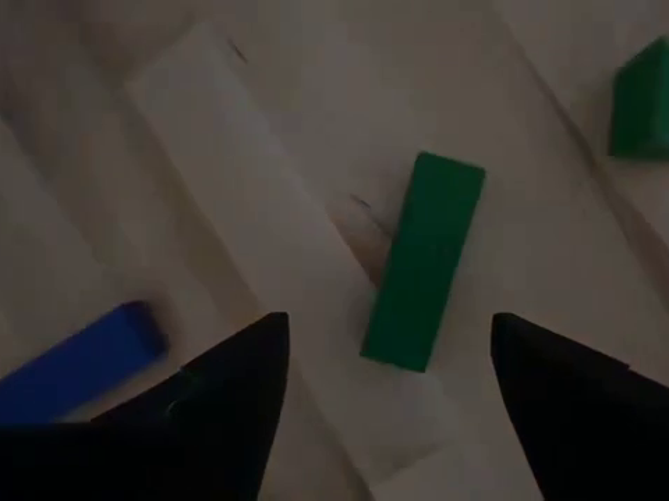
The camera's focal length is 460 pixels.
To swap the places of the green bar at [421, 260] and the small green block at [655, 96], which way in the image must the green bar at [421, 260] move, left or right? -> right
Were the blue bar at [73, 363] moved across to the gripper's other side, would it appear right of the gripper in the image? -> yes
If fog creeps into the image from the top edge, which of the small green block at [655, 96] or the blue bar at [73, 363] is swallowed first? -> the small green block
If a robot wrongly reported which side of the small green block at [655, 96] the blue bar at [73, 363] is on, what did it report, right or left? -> right
